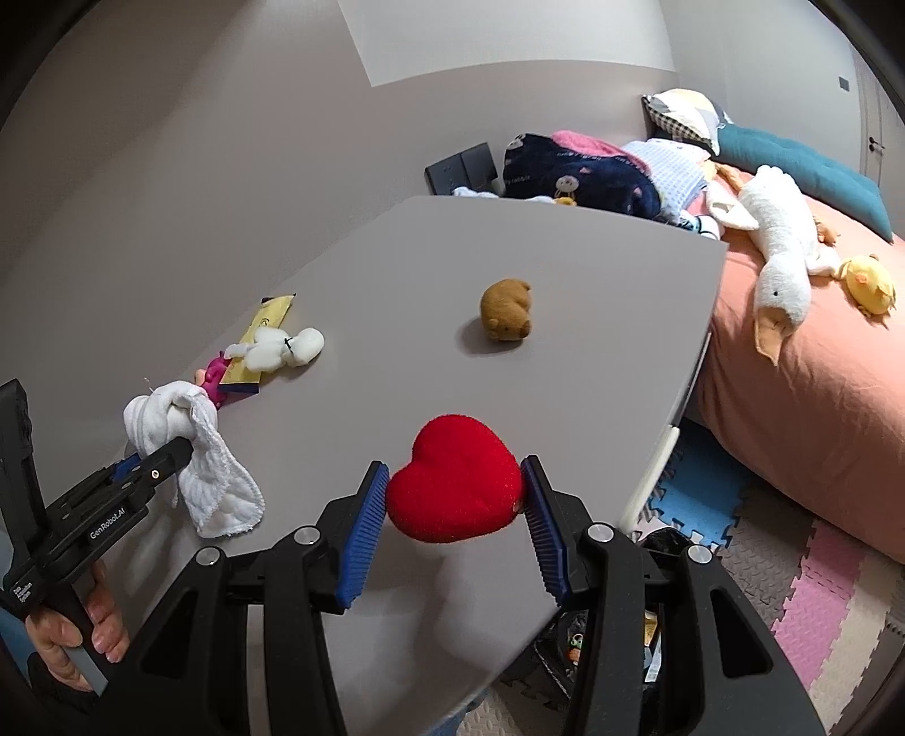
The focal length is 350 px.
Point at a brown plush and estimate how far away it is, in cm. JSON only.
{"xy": [507, 311], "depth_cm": 22.6}
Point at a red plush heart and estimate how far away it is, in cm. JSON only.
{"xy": [454, 486], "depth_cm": 10.6}
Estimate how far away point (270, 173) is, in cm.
36.8
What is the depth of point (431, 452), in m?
0.115
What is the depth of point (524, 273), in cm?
29.2
